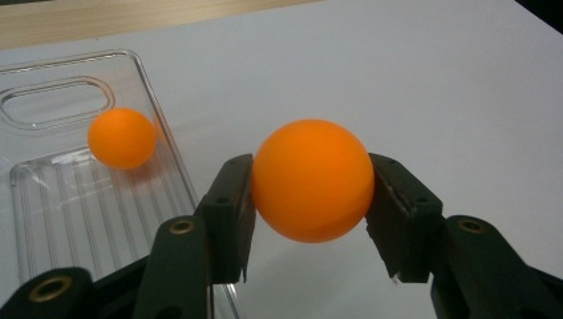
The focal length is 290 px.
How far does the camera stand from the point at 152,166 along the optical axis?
209 mm

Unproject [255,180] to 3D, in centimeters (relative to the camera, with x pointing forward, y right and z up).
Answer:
(8.6, -0.8, -0.6)

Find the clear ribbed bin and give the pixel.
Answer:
(80,200)

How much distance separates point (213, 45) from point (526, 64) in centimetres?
39.5

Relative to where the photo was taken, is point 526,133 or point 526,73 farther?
point 526,73

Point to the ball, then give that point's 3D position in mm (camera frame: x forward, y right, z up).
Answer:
(312, 180), at (69, 7, -5)

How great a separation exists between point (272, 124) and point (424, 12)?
0.299 m

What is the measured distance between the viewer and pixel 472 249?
58 mm

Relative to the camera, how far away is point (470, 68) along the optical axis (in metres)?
0.344

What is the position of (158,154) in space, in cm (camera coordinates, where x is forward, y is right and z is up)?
(21.4, -9.2, 0.4)

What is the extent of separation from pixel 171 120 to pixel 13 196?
110mm

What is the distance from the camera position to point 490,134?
0.952ft

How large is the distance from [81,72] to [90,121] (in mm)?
52

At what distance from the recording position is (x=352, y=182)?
72 mm

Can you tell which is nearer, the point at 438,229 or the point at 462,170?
the point at 438,229

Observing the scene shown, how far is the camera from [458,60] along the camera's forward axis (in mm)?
348

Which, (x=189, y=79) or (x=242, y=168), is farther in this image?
(x=189, y=79)

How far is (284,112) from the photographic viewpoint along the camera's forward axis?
257mm

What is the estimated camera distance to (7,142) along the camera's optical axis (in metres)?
0.182
